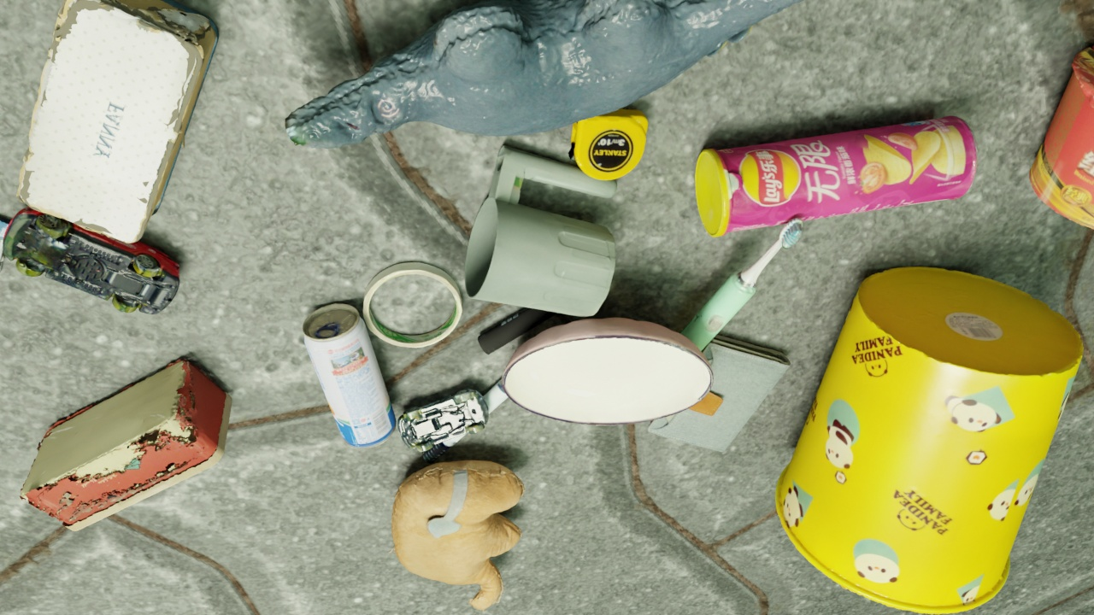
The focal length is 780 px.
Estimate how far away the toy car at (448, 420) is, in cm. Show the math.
Opposite edges: (401, 437), (486, 405)
True size across the view ~ 8.8 cm
Apparent size = sqrt((486 - 401)**2 + (437 - 405)**2) = 91 px
Depth = focal length * true size / apparent size = 780 * 8.8 / 91 = 75.4 cm
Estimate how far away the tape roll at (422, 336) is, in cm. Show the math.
Opposite edges: (362, 306), (462, 306)
True size across the view ~ 8.9 cm
Apparent size = 462 - 362 = 100 px
Depth = focal length * true size / apparent size = 780 * 8.9 / 100 = 69.4 cm
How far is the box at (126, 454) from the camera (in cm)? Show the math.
Opposite edges: (25, 499), (229, 394)
True size across the view ~ 20.0 cm
Apparent size = sqrt((229 - 25)**2 + (499 - 394)**2) = 229 px
Depth = focal length * true size / apparent size = 780 * 20.0 / 229 = 68.1 cm
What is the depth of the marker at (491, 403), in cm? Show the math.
Opposite edges: (427, 462), (503, 388)
True size across the view ~ 10.6 cm
Apparent size = sqrt((503 - 427)**2 + (462 - 388)**2) = 106 px
Depth = focal length * true size / apparent size = 780 * 10.6 / 106 = 78.0 cm
